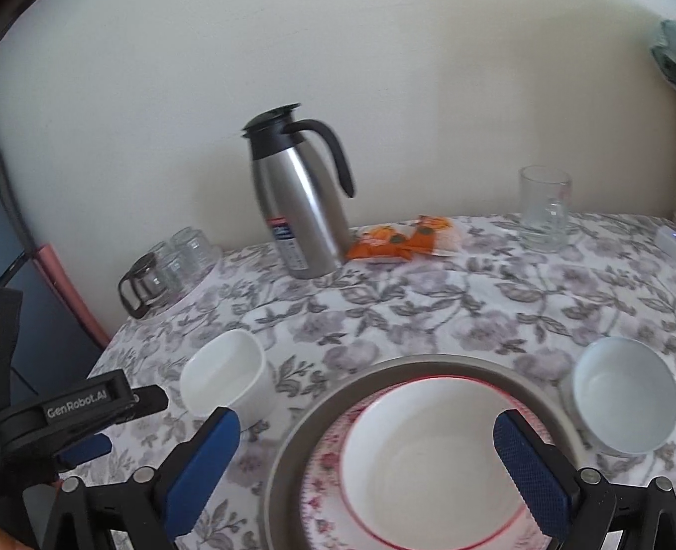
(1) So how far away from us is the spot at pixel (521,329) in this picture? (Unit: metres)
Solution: 0.290 metres
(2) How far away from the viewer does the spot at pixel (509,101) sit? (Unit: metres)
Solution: 0.408 metres
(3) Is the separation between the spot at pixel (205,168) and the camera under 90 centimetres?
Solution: yep
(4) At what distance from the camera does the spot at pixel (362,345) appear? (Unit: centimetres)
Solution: 35.1 centimetres
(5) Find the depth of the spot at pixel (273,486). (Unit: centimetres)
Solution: 18.4 centimetres
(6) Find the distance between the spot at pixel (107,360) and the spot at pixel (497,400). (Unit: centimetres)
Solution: 74.7 centimetres
